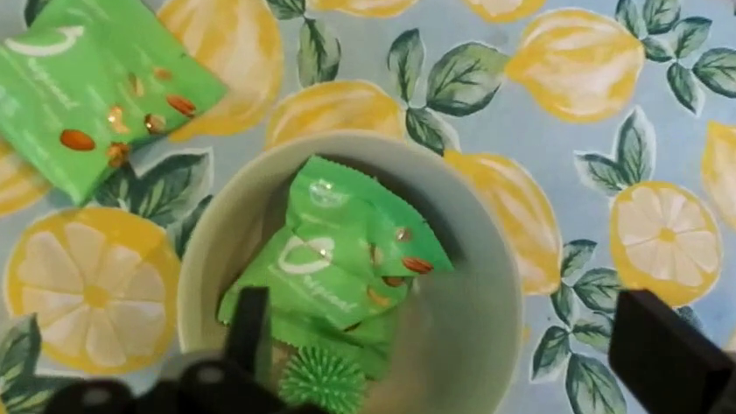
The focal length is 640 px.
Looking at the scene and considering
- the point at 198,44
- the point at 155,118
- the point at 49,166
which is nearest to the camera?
the point at 49,166

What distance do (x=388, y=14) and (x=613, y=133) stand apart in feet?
0.49

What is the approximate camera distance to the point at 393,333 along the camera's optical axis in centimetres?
31.2

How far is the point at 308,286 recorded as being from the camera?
28.0 centimetres

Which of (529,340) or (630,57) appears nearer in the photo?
(529,340)

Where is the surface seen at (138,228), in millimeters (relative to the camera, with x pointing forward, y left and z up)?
(292, 107, -10)

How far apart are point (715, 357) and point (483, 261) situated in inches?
6.44

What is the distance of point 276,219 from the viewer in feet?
0.99

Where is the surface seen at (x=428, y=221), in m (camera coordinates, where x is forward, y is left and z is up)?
(0.306, -0.028, -0.007)

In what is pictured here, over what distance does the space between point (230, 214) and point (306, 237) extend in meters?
0.04

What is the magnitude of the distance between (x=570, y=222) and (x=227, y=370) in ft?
0.96

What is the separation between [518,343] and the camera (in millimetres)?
272

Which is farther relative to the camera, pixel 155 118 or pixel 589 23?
pixel 589 23

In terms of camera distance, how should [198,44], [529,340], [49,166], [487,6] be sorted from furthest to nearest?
[487,6] > [529,340] > [198,44] > [49,166]

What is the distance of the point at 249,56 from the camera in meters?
0.33

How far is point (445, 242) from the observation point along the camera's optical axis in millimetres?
305

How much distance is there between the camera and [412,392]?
30.5cm

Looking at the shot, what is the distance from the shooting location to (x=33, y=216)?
0.916ft

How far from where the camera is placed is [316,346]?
0.957 ft

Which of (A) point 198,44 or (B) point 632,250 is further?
(B) point 632,250

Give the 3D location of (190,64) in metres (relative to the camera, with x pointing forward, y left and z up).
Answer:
(0.314, 0.088, 0.070)

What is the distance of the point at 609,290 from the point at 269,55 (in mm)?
229

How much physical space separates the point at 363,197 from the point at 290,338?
73 mm
